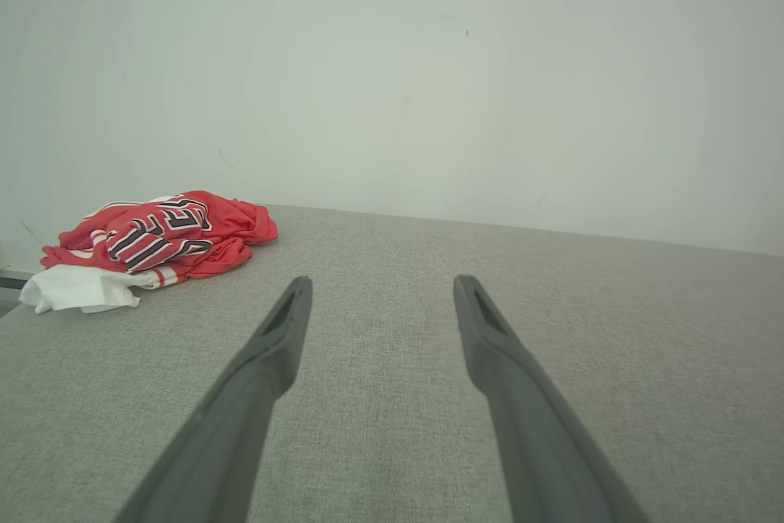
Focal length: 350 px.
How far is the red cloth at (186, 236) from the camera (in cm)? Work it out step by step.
Real size ~ 22.6 cm
Opposite edges: (42, 258), (274, 223)
Size in the image = sqrt((274 - 42)**2 + (258 - 223)**2) = 235 px
Distance from the camera = focal length * real size / size in the image = 350 * 22.6 / 235 = 33.7 cm
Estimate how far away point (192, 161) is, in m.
0.655
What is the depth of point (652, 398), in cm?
23.8
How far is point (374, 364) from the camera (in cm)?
24.8
